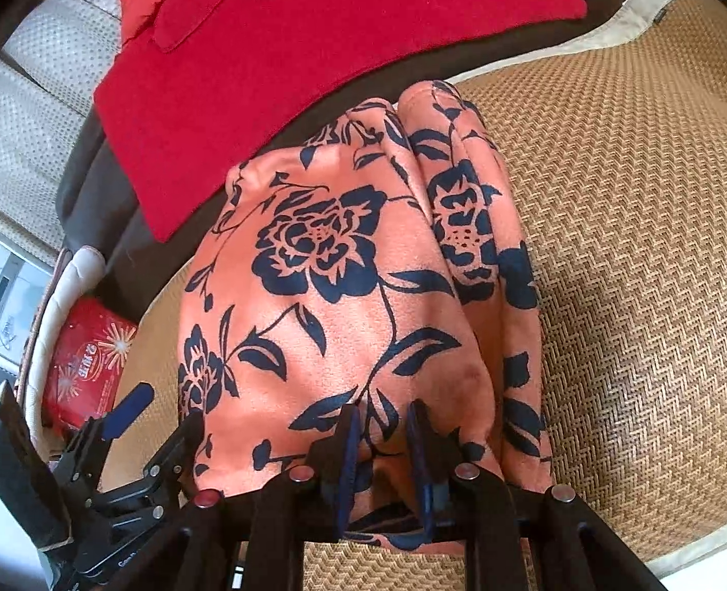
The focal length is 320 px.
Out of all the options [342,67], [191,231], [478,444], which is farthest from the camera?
[191,231]

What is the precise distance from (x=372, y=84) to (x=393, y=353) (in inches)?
15.57

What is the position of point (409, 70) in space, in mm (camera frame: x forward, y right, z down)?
(343, 55, -305)

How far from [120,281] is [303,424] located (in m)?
0.827

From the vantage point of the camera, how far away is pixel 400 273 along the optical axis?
0.126m

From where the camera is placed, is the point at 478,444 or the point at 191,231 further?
the point at 191,231

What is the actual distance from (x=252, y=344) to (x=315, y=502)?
0.084 m

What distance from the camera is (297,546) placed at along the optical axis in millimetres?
53

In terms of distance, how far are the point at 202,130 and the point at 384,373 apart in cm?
53.1

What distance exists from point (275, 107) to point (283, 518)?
0.499 metres

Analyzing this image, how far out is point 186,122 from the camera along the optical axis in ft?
1.412

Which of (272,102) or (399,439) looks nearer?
(399,439)

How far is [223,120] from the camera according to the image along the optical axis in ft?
1.391

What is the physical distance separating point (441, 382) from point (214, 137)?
20.70 inches

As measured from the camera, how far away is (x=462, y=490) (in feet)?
0.218

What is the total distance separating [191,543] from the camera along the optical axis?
47mm

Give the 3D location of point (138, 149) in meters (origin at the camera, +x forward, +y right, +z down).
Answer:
(0.464, -0.451, -0.306)

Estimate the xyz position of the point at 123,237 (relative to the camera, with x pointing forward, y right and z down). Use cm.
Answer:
(58.4, -57.1, -15.5)

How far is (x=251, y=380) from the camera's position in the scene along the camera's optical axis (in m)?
0.132

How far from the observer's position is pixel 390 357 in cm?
11.8

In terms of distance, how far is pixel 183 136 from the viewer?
442 mm

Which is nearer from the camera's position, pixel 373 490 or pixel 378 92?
pixel 373 490

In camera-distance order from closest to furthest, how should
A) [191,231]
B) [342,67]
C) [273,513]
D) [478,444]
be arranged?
[273,513], [478,444], [342,67], [191,231]
